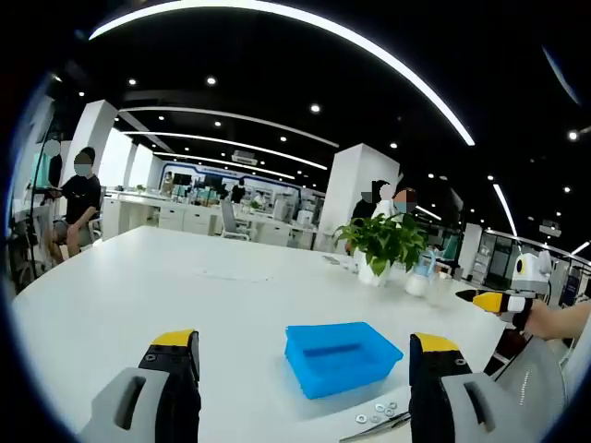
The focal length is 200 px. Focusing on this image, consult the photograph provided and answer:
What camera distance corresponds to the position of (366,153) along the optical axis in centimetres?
310.5

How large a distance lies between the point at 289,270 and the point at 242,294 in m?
0.315

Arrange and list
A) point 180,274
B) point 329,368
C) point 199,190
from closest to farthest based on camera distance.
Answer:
point 329,368 → point 180,274 → point 199,190

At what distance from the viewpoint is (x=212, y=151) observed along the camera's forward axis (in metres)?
4.954

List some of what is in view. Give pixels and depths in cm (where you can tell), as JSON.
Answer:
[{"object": "table", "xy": [184, 278], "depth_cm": 45.9}, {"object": "washers", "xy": [381, 408]}, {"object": "container", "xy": [339, 355], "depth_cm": 30.8}, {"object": "tweezers", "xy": [373, 426]}]

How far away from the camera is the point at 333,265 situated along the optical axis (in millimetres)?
1031

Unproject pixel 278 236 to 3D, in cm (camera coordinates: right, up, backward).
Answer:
(-42.4, 6.3, -294.5)

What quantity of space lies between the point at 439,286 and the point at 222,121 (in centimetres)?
462.0

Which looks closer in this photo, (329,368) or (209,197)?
(329,368)

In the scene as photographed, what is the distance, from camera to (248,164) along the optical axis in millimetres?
4991

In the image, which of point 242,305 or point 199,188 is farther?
point 199,188

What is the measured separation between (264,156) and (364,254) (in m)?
5.065

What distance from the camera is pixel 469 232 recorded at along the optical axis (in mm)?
4074

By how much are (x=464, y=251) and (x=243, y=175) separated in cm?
666.4

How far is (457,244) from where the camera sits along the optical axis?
148.8 cm

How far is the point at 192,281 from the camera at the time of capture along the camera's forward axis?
0.460 meters

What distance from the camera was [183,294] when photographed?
38.0 centimetres

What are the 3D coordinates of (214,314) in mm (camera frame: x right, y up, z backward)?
(-191, -153, -353)
